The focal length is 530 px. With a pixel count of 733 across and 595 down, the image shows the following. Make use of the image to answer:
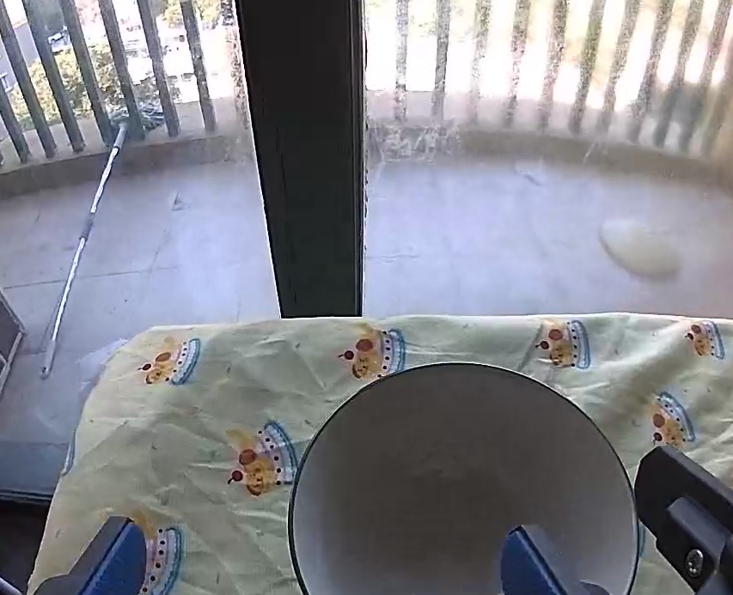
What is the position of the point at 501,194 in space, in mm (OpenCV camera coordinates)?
(134, -105, 511)

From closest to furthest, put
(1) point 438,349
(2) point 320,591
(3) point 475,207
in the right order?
(2) point 320,591 → (1) point 438,349 → (3) point 475,207

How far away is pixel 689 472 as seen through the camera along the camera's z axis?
0.287 ft

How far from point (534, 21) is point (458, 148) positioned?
140 mm

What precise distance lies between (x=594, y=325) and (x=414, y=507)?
18.2cm

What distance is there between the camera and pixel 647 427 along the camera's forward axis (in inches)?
10.38

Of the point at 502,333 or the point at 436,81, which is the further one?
the point at 436,81

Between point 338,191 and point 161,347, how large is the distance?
0.180 meters

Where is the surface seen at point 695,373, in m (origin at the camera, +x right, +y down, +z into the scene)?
(0.213, 0.039, 0.291)

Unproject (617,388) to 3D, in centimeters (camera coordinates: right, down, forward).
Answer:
(14.6, 4.7, 27.8)

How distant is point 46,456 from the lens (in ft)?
3.085

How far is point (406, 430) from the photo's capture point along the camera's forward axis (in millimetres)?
201

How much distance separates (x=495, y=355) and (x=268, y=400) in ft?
0.421

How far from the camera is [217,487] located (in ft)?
0.766

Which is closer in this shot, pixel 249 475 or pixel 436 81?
pixel 249 475

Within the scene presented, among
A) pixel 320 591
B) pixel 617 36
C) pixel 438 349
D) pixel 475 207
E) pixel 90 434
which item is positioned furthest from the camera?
pixel 475 207

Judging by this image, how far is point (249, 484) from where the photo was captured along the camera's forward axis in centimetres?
23.7

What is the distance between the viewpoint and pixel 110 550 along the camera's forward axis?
9.0 centimetres

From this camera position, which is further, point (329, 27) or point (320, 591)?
point (329, 27)

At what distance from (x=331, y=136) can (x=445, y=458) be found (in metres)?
0.246

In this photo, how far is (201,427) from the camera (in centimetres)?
25.4

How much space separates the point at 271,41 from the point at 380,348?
204mm

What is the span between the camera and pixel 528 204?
52.1 cm
